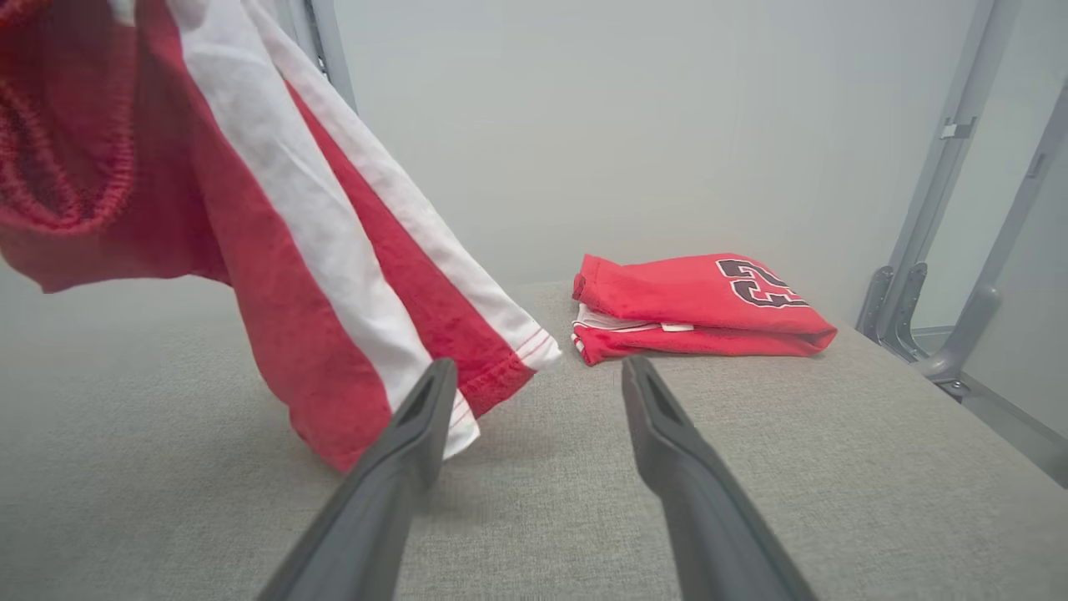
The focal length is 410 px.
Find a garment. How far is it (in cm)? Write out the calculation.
Position in the image: (710, 303)
Edges: (579, 310), (811, 308)
Span in the image = sqrt((811 - 579)^2 + (310 - 308)^2) = 232 px
Physical span: about 19.0 cm
Distance from the camera = focal length * physical span / span in the image = 410 * 19.0 / 232 = 33.6 cm
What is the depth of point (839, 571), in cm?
17.9
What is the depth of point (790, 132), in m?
0.66
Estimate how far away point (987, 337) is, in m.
0.64
